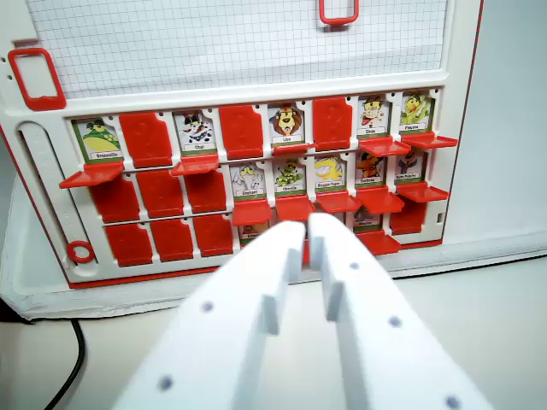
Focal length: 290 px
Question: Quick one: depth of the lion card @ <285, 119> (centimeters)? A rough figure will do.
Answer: approx. 21 cm

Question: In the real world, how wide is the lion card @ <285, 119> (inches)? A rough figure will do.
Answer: approx. 1 in

